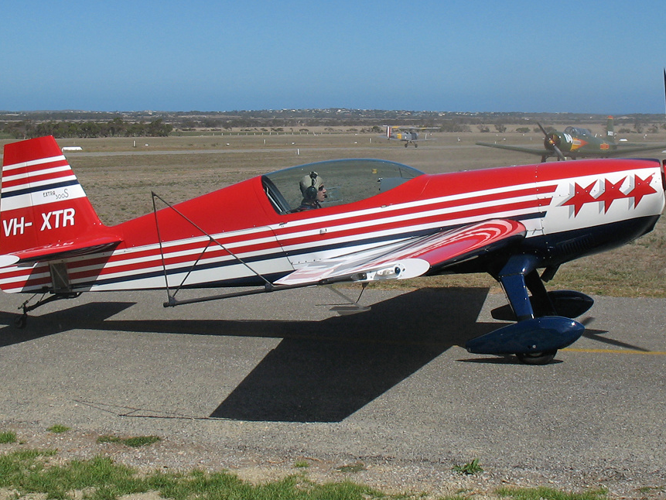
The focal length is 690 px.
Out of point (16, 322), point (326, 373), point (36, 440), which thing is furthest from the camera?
point (16, 322)

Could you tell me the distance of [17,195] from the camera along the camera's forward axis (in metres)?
8.62

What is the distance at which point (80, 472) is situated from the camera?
4.96 metres

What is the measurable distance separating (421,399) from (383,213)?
7.52 feet

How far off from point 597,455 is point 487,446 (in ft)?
2.60

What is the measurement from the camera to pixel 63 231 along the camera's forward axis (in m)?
8.57

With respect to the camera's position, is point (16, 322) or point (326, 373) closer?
point (326, 373)

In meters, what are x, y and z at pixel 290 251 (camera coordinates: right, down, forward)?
(-0.48, 0.02, 7.83)

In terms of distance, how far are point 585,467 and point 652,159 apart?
4247 millimetres

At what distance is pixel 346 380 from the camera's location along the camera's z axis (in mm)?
6908

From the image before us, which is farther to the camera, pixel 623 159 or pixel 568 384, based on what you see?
pixel 623 159

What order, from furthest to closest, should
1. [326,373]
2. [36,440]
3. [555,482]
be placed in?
[326,373], [36,440], [555,482]

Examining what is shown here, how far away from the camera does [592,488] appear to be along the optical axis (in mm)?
4560

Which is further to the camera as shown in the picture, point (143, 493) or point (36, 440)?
point (36, 440)

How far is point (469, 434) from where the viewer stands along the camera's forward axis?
5.53m

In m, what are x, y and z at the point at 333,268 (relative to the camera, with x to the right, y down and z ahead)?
(0.01, 0.18, 6.59)

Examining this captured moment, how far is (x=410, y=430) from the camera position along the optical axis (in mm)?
5666

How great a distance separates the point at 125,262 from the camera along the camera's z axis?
8366mm

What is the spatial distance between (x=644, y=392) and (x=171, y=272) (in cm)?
523

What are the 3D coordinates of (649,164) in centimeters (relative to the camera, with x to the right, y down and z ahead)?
(349, -94, 757)

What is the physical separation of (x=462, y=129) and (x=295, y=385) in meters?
58.2

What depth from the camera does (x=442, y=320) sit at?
8.84 m

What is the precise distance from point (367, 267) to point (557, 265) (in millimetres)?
3042
